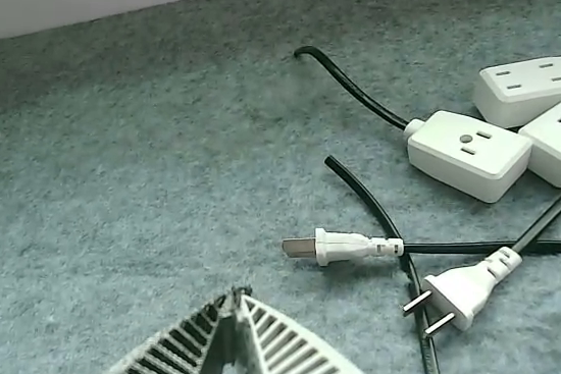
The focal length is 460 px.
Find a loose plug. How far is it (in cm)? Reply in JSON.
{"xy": [344, 250], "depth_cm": 20.2}
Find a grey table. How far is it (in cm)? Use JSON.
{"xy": [78, 189], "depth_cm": 30.2}
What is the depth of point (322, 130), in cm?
27.4
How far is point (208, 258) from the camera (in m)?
0.239
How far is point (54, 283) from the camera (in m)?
0.257
